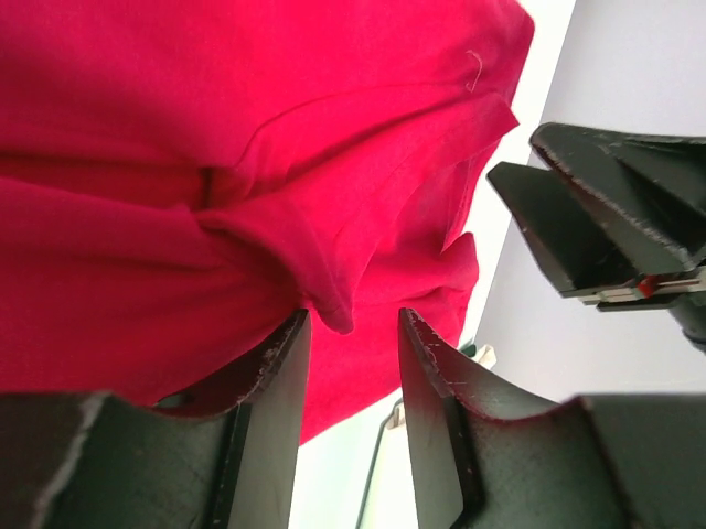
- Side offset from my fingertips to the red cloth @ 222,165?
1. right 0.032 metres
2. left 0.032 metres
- 2
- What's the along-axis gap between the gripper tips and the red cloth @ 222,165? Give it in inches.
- 0.3 inches
